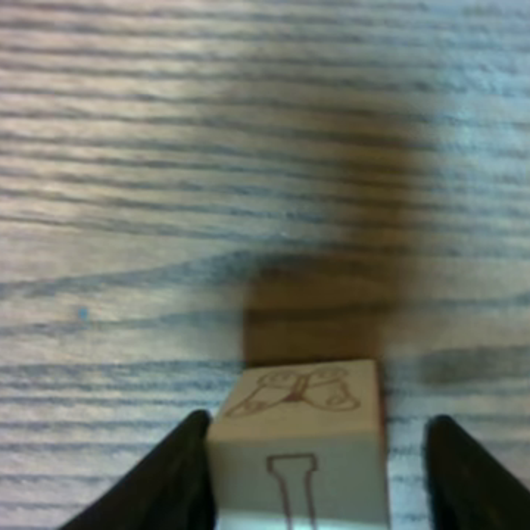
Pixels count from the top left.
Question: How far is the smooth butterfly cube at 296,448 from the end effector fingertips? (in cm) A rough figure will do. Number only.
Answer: 2

